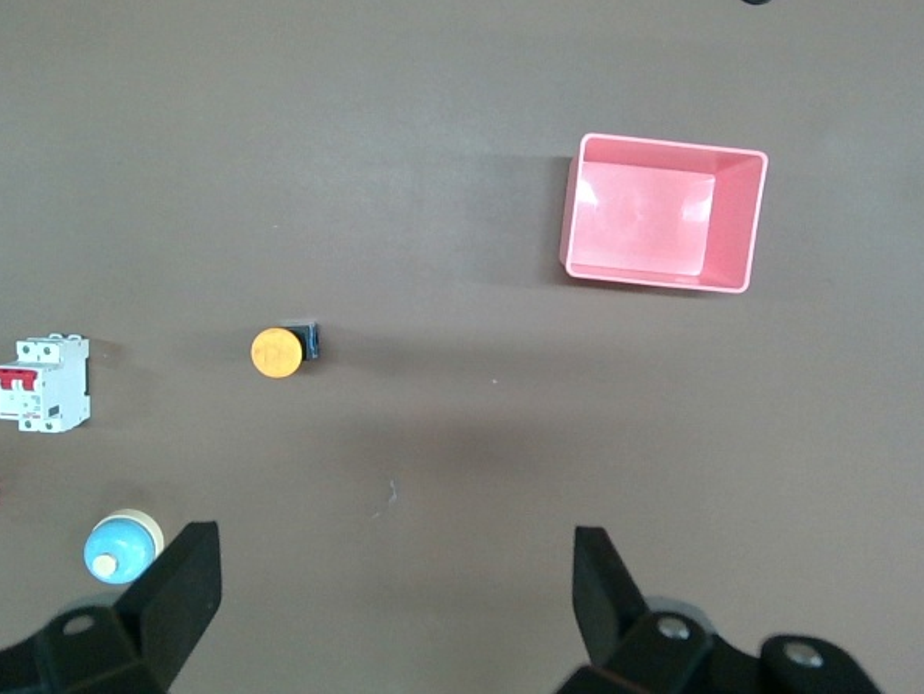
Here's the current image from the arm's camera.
In the left-right direction, the yellow cap located at (x=277, y=352) is displaced from the claw by 11.3 cm to the left.
The gap from the gripper tips to the pink bin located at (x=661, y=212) is around 44.3 cm.
In the gripper's forward direction, the gap from the tips to the yellow cap located at (x=277, y=352) measures 30.2 cm.
